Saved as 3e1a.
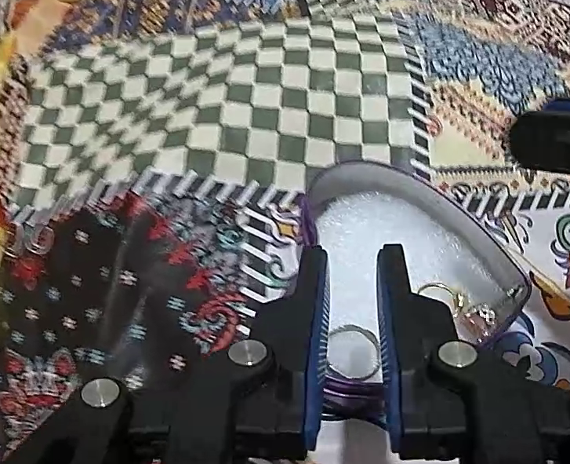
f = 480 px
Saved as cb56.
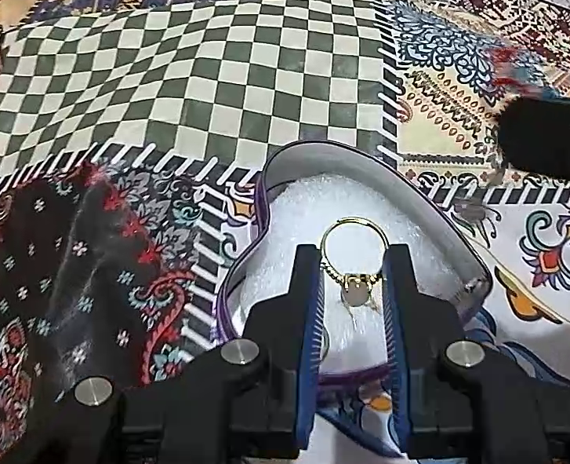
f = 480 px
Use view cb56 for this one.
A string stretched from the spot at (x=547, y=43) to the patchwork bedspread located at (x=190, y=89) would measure 484mm.
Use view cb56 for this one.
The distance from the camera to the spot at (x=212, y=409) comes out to 73mm.
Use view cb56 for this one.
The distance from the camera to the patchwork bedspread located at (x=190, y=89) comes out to 227mm.
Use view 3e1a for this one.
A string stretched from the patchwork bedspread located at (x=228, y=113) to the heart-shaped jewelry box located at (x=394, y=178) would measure 91mm.
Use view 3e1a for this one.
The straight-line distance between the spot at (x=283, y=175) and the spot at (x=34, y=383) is 177mm.
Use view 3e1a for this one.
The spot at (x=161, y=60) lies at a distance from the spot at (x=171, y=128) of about 72mm.
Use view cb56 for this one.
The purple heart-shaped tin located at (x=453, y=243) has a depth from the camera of 183mm.
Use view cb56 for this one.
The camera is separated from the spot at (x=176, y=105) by 222mm.
